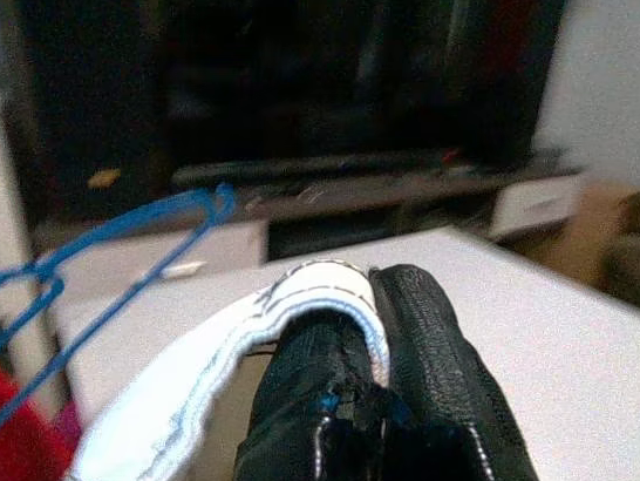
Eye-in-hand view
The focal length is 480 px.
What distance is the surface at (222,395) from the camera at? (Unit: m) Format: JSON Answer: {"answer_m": 0.074}
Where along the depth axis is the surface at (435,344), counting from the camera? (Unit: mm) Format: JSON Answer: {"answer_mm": 67}
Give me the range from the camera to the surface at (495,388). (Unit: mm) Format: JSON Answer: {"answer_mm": 65}
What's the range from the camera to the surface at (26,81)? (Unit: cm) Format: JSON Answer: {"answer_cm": 95.1}
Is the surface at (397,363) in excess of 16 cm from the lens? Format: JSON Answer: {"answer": false}
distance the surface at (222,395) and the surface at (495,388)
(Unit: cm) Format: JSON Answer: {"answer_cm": 4.1}
